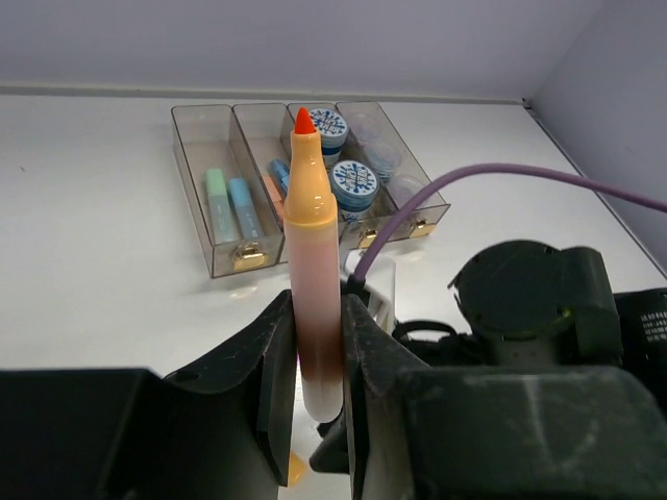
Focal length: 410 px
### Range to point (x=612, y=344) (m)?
About 0.190 meters.

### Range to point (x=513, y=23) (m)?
About 0.766 meters.

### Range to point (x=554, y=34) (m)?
About 0.821 meters.

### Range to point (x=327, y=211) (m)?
About 0.105 meters.

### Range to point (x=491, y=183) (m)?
About 0.705 meters.

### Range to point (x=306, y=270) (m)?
About 0.111 meters.

